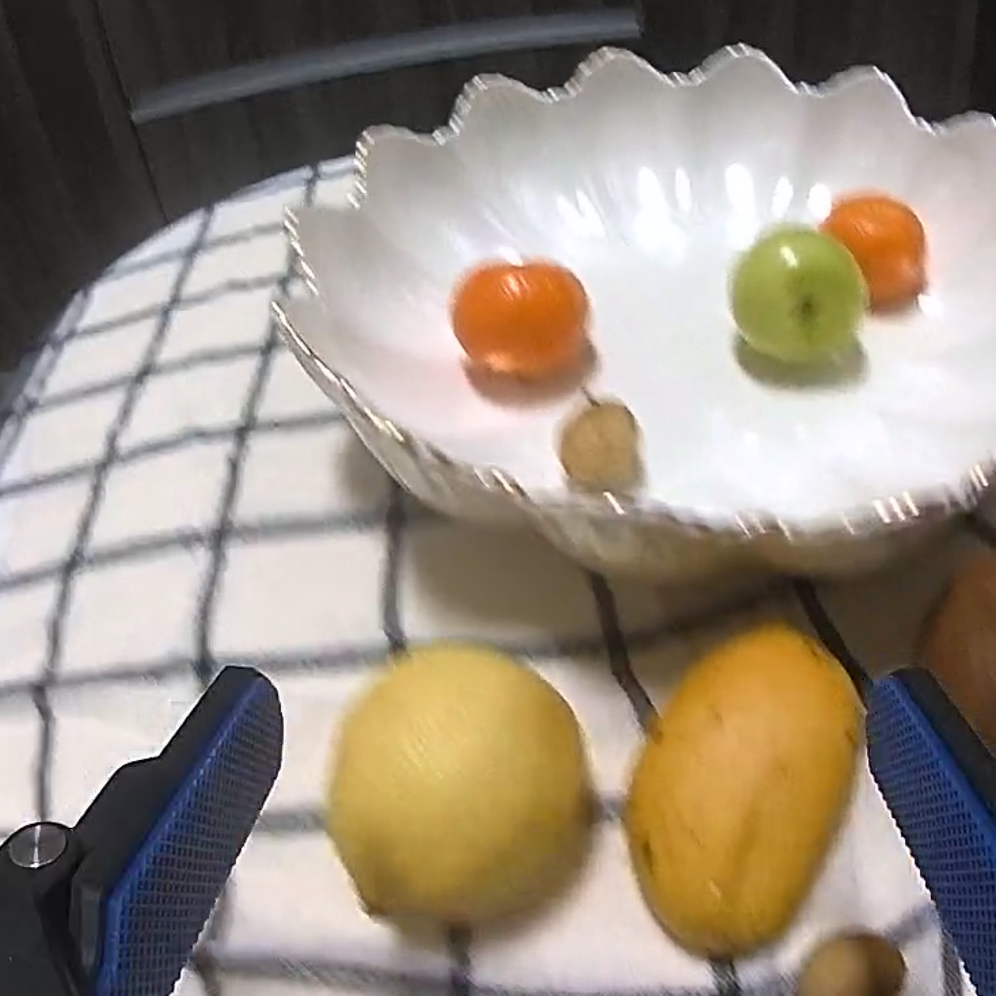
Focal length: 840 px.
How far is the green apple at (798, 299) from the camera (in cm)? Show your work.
Actual span: about 4.7 cm
Edge pixels: (798, 227), (798, 365)
Span in the image = 365 - 227 = 138 px
Distance from the camera = focal length * actual span / span in the image = 840 * 4.7 / 138 = 28.6 cm
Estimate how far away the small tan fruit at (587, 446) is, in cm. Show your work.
Actual span: about 2.4 cm
Edge pixels: (559, 444), (641, 450)
Span in the image = sqrt((641 - 559)^2 + (450 - 444)^2) = 82 px
Distance from the camera = focal length * actual span / span in the image = 840 * 2.4 / 82 = 24.6 cm
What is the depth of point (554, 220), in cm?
35.9
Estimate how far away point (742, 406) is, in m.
0.284
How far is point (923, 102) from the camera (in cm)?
91.1
